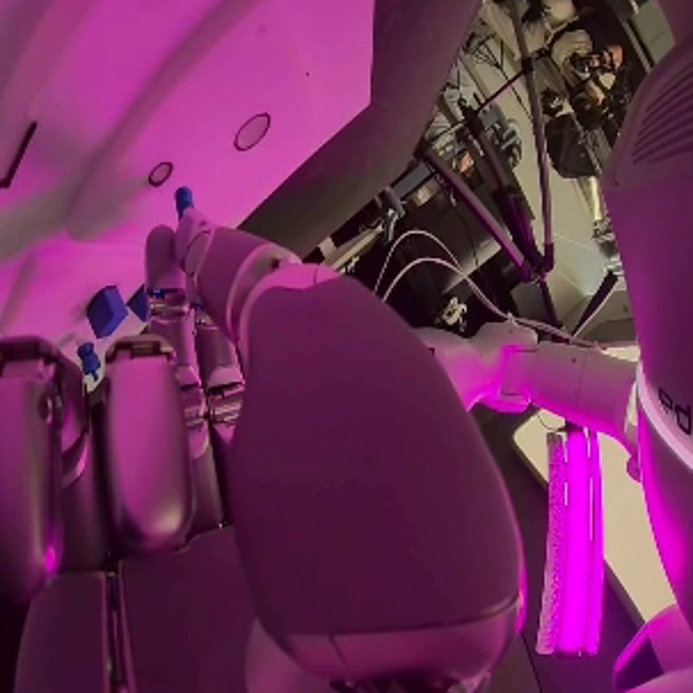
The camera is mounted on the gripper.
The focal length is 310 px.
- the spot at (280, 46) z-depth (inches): 4.2
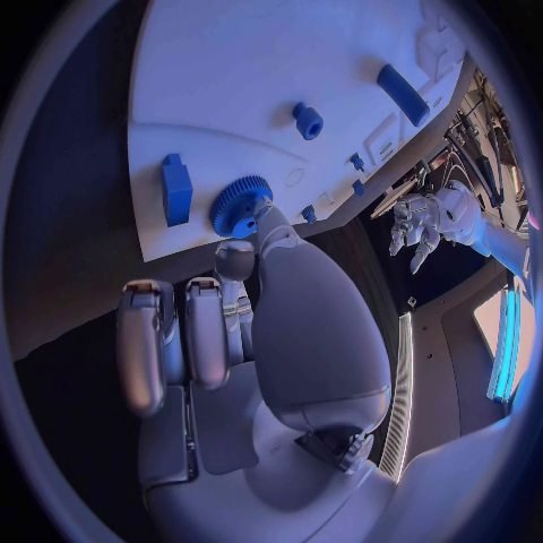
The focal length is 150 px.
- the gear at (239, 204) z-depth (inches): 4.6
